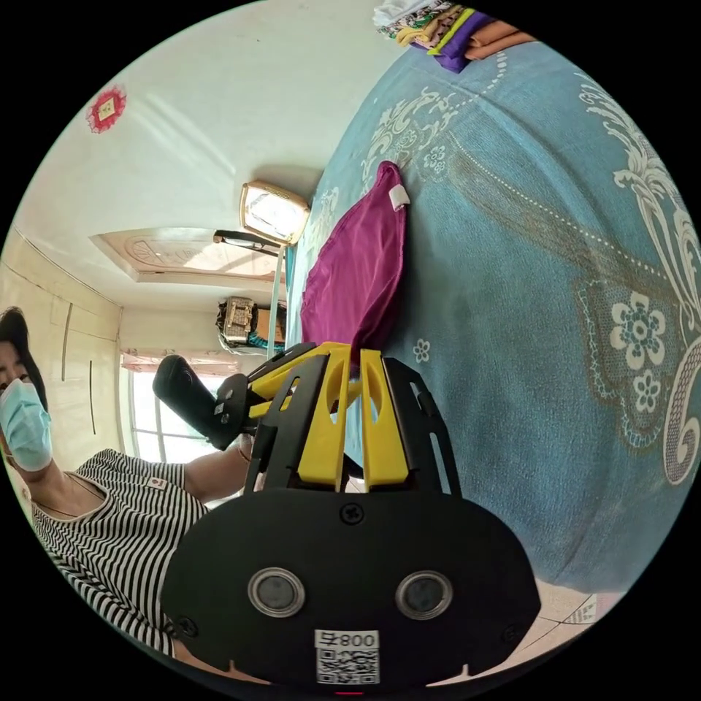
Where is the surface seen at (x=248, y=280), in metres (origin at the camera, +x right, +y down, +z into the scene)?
(-1.188, -0.875, 2.161)

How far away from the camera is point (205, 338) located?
9.344ft

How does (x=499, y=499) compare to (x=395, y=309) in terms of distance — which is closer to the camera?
(x=499, y=499)

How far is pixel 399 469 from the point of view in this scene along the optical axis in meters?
0.062

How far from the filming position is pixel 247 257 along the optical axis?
166.4cm

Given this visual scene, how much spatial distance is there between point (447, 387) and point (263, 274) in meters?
2.352

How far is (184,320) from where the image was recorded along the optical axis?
2687 mm

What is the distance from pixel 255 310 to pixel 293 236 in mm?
1707

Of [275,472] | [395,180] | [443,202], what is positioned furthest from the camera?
[395,180]

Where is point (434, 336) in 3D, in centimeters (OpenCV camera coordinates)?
(8.4, -1.9, 19.3)

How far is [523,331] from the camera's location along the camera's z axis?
112 millimetres

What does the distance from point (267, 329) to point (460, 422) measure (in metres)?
2.804

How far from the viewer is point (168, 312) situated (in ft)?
8.351

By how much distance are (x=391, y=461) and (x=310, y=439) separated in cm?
2.9

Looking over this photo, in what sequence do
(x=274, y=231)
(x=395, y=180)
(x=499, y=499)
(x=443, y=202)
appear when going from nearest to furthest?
(x=499, y=499)
(x=443, y=202)
(x=395, y=180)
(x=274, y=231)

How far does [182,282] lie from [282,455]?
2743mm

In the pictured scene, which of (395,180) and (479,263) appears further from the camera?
(395,180)

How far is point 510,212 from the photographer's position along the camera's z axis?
112 millimetres

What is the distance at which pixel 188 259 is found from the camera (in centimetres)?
153.5

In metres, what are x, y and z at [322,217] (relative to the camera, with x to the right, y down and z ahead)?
(-0.103, -0.525, 0.678)

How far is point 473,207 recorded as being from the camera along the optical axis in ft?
0.474

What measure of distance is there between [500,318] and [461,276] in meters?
0.058

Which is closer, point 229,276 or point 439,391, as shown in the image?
point 439,391
